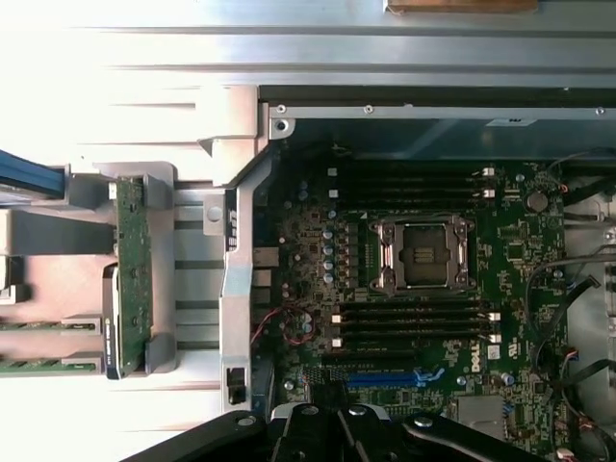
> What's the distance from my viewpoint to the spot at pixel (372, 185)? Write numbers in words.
thirty-six centimetres
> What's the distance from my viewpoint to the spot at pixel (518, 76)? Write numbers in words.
thirty-nine centimetres
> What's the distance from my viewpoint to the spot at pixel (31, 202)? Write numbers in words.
thirty-three centimetres
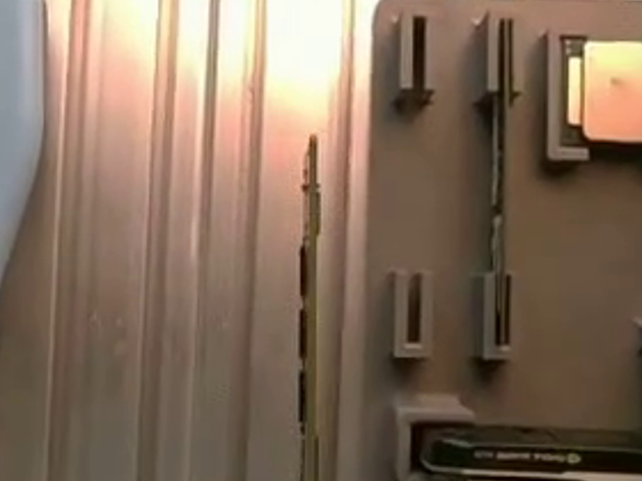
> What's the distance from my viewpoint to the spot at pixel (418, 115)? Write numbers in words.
forty centimetres
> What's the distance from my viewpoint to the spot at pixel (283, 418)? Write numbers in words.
thirty-nine centimetres
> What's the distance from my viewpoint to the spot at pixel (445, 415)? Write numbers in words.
thirty-five centimetres
